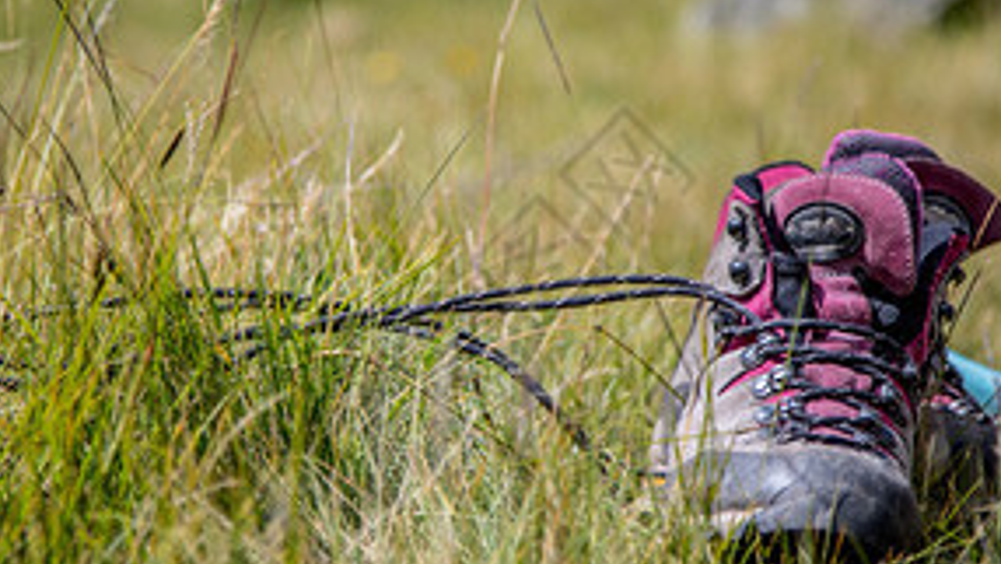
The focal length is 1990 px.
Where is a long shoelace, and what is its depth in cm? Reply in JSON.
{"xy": [355, 317], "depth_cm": 89.5}
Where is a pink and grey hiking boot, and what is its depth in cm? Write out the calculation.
Position in the image: (820, 345)
Endpoints: (750, 541), (894, 134)
Size in the image = √((894 - 750)² + (541 - 134)²) = 432 px
Real size ≈ 19.5 cm
Depth = focal length · real size / size in the image = 1990 · 19.5 / 432 = 89.8 cm
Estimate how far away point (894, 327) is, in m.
0.913
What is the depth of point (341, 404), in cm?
88.0
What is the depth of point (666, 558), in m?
0.808
